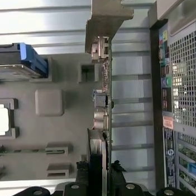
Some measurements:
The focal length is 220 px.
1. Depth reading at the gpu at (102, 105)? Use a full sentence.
The photo places the gpu at (102, 105) at a depth of 5.8 inches.
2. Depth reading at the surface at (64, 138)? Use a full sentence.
The photo places the surface at (64, 138) at a depth of 14.4 inches.
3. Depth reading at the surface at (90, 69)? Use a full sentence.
The photo places the surface at (90, 69) at a depth of 13.4 inches.
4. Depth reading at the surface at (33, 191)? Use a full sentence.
The photo places the surface at (33, 191) at a depth of 3.9 inches.
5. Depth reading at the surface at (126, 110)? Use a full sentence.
The photo places the surface at (126, 110) at a depth of 14.9 inches.
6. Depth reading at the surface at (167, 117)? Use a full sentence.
The photo places the surface at (167, 117) at a depth of 13.5 inches.
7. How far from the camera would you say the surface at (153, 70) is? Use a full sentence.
From the lens, the surface at (153, 70) is about 14.2 inches away.
